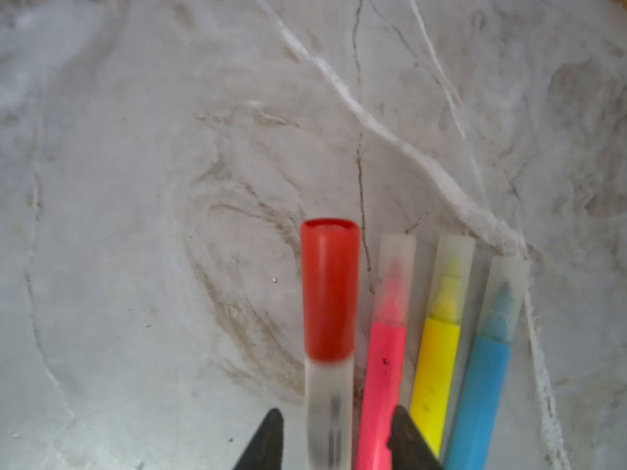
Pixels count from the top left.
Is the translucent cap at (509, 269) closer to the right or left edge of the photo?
Right.

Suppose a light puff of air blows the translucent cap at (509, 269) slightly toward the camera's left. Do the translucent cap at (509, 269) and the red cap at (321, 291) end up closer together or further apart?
Closer together.

